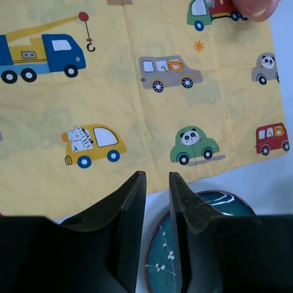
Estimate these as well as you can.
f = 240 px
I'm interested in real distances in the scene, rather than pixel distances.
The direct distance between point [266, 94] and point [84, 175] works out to 35 cm.
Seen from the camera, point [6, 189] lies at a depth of 32 cm.
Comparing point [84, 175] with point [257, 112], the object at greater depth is point [257, 112].
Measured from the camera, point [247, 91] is 42 cm away.
